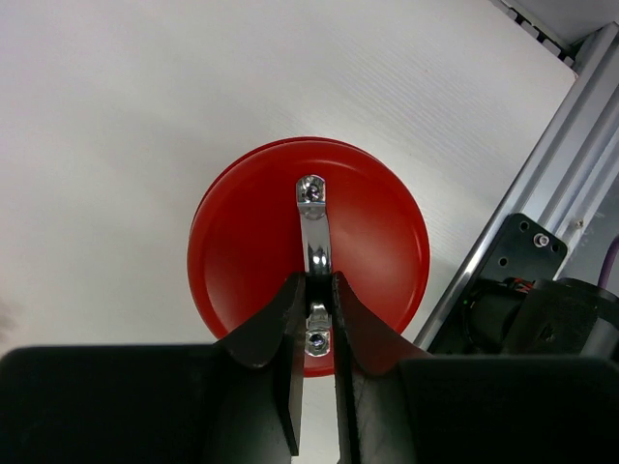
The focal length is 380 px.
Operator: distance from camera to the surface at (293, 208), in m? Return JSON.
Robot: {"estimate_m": 0.152}
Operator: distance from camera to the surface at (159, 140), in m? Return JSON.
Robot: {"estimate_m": 0.310}
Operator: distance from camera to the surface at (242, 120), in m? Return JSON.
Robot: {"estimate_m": 0.319}
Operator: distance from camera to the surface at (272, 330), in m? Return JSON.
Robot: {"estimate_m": 0.090}
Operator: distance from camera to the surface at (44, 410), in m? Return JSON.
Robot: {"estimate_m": 0.031}
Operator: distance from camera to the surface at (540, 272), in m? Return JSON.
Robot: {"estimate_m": 0.362}
